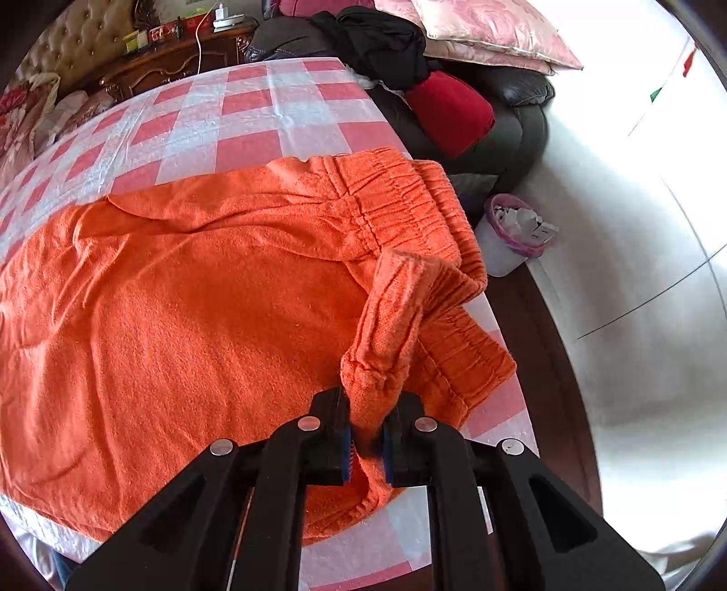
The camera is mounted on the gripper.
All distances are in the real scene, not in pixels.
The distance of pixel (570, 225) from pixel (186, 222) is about 98.6 centimetres.
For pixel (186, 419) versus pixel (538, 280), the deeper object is pixel (538, 280).
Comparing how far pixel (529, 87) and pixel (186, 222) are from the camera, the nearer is pixel (186, 222).
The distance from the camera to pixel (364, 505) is 10.1 centimetres.
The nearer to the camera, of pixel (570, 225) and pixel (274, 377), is pixel (274, 377).
